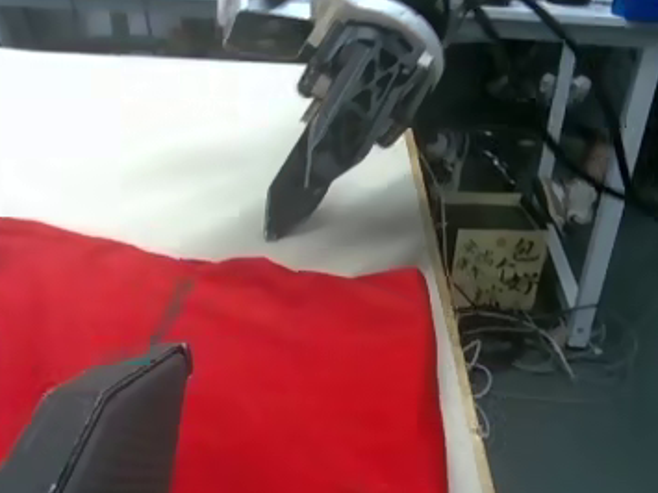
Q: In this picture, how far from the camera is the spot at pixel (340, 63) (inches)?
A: 13.5 in
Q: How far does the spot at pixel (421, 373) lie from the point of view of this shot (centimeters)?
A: 27.0 cm
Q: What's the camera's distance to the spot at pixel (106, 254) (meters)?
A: 0.345 m
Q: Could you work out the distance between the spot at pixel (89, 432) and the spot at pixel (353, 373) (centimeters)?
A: 20.4 cm
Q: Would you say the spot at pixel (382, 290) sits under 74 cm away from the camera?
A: yes
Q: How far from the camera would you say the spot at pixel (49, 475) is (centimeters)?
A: 6.3 cm
